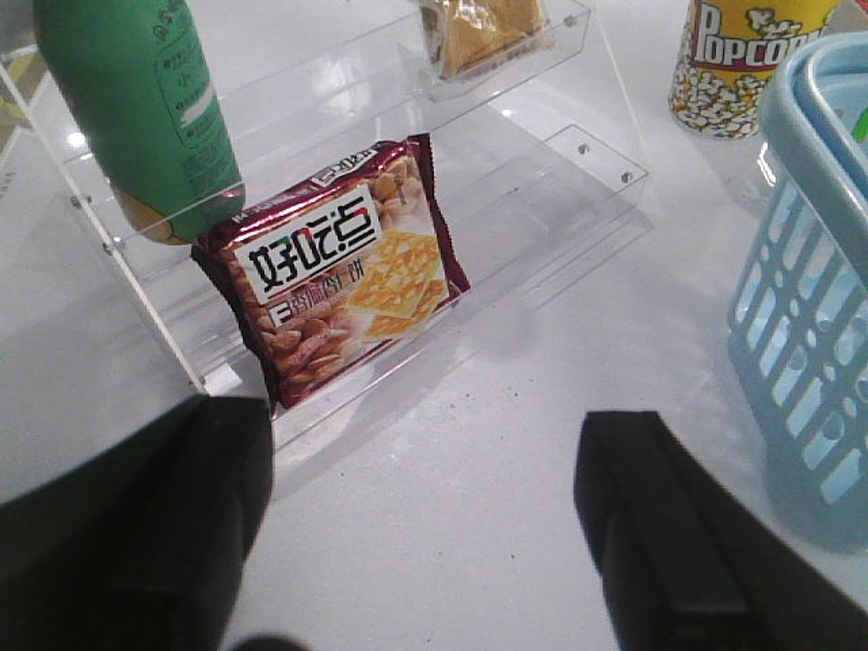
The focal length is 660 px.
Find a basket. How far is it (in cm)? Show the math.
Position in the image: (800, 304)
Edge pixels: (798, 52), (798, 510)
Apparent size = 510 - 52 = 458 px
Real size: about 24.2 cm
Distance = focal length * real size / apparent size = 660 * 24.2 / 458 = 34.9 cm
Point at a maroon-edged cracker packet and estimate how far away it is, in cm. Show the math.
Position in the image: (335, 267)
Edge pixels: (239, 324), (440, 213)
Apparent size = sqrt((440 - 239)^2 + (324 - 213)^2) = 230 px
Real size: about 13.4 cm
Distance = focal length * real size / apparent size = 660 * 13.4 / 230 = 38.5 cm
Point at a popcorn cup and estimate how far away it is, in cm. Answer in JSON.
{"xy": [737, 41], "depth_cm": 49.6}
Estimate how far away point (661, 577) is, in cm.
7.4
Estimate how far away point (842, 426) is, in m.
0.32
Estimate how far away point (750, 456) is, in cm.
39.2
